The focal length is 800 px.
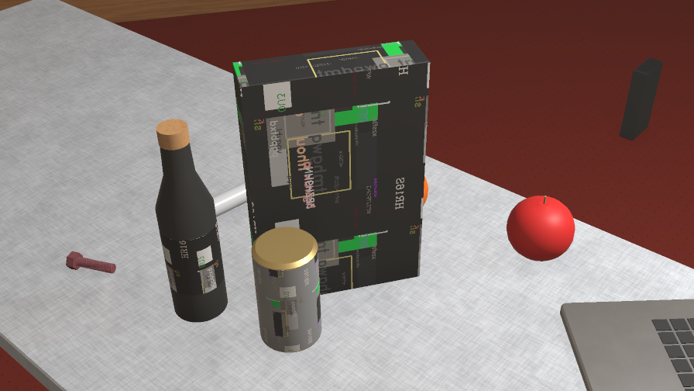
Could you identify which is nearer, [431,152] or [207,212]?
[207,212]

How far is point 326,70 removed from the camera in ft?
2.49

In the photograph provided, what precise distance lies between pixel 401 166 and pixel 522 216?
17.7cm

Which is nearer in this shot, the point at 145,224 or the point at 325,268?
the point at 325,268

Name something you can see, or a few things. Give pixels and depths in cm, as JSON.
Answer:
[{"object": "box", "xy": [339, 156], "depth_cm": 80.7}, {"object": "bolt", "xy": [87, 263], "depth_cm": 94.0}, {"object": "can", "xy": [287, 288], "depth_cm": 78.0}, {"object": "bottle", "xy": [188, 230], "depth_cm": 80.2}]

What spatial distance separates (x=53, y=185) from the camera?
109.6 centimetres

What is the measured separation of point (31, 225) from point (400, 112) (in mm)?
527

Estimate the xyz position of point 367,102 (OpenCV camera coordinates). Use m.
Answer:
(0.020, -0.091, 0.779)

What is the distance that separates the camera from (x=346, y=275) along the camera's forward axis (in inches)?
35.46

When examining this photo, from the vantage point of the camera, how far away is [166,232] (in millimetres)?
809

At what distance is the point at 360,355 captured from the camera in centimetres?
83.3

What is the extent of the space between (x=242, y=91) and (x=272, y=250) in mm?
158

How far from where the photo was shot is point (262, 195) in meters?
0.81

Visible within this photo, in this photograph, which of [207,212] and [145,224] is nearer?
[207,212]

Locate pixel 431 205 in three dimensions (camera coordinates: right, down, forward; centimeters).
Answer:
(11.1, 1.3, 104.6)

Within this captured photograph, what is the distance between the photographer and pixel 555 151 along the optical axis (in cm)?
280.0

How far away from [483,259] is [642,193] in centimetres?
181.8

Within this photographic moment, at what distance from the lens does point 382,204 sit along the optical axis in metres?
0.86
